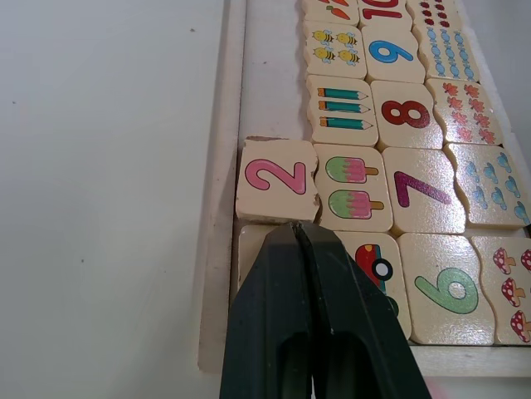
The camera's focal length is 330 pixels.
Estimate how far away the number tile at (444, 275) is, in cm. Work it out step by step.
Actual size: about 3.4 cm
Endpoints: (439, 235), (455, 344)
Size in the image = sqrt((455 - 439)^2 + (344 - 235)^2) = 110 px
Depth = focal length * actual size / size in the image = 330 * 3.4 / 110 = 10.2 cm
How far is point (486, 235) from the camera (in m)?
0.116
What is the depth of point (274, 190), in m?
0.112
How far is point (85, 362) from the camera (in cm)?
8.9
